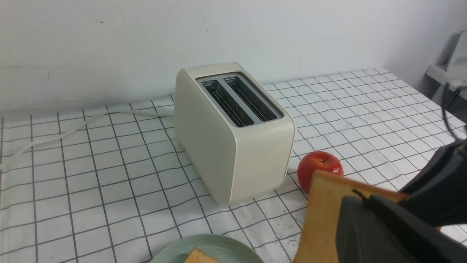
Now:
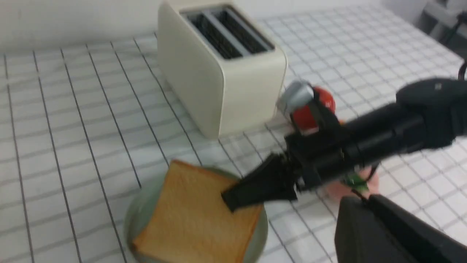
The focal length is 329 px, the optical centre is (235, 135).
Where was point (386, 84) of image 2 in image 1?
[392, 149]
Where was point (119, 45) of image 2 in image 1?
[137, 108]
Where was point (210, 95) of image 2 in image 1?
[223, 164]
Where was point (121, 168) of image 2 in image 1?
[133, 235]
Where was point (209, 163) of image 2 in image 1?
[220, 229]
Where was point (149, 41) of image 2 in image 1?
[165, 103]
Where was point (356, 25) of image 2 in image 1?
[361, 89]
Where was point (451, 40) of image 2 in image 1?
[454, 102]
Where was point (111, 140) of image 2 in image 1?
[124, 203]
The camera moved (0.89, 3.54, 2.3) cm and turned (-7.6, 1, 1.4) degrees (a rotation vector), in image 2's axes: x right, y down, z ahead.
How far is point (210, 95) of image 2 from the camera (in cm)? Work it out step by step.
Same point in image 1: (223, 164)
Lens distortion: small
Corrected for the turn = (223, 164) rotated by (7.6, -1, -1.4) degrees = (217, 121)
Disparity in y = 121 − 95 = 26 px
Pixels from centre = 121 − 135 = -14 px
Depth = (focal length × move down − pixels from centre × move ahead) / disparity = (329 × 3.54 − (-14) × 2.3) / 26 = (1164.66 − (-32.2)) / 26 = 1196.86 / 26 = 46.0 cm
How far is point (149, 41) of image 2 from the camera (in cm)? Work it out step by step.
Same point in image 1: (165, 103)
Lens distortion: small
Corrected for the turn = (165, 103) rotated by (7.6, -1, -1.4) degrees = (156, 60)
Disparity in y = 60 − 41 = 19 px
Pixels from centre = 60 − 135 = -75 px
Depth = (focal length × move down − pixels from centre × move ahead) / disparity = (329 × 3.54 − (-75) × 2.3) / 19 = (1164.66 − (-172.5)) / 19 = 1337.16 / 19 = 70.4 cm
